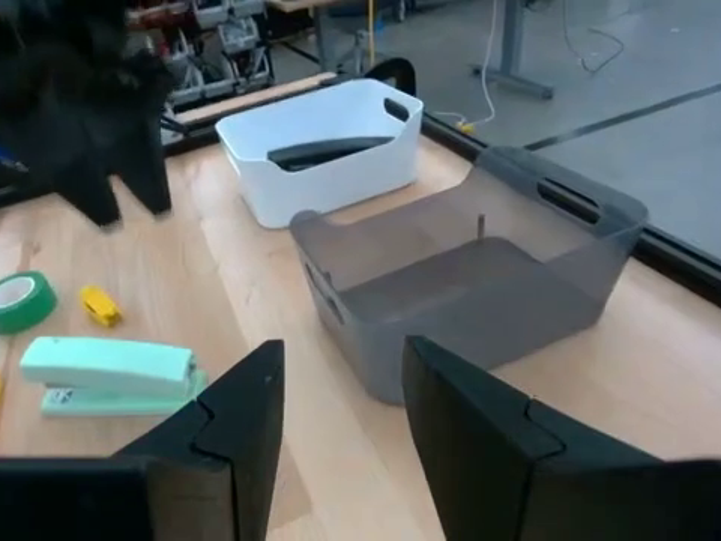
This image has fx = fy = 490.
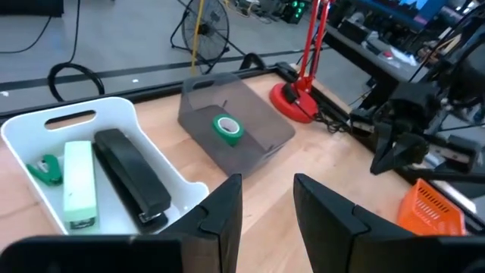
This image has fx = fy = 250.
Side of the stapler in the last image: left.
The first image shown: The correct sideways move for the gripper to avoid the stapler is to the right.
